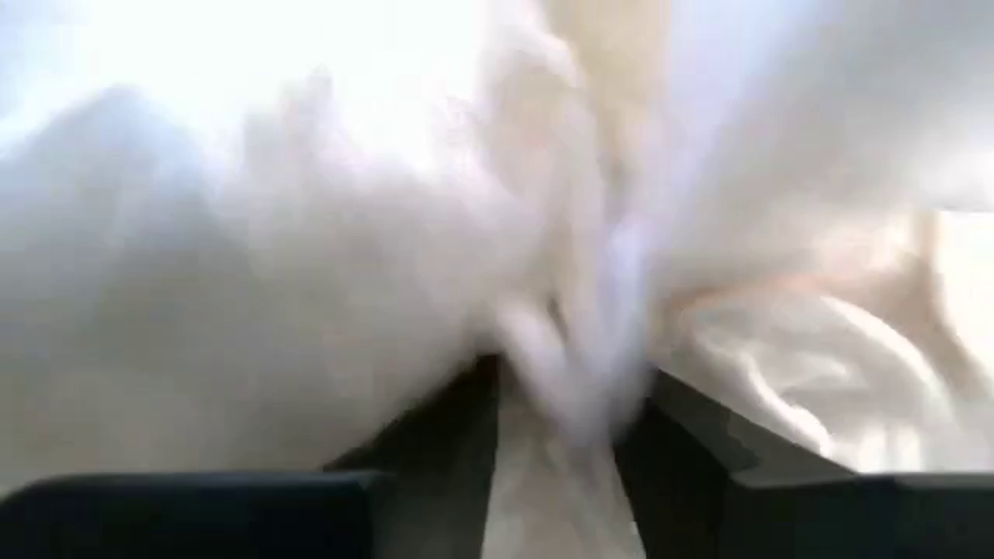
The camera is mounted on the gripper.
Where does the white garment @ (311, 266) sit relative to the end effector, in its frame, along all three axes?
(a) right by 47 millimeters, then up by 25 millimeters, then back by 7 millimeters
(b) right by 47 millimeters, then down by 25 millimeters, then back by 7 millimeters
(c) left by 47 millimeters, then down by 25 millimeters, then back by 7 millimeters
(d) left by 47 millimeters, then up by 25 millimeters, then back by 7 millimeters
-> (d)
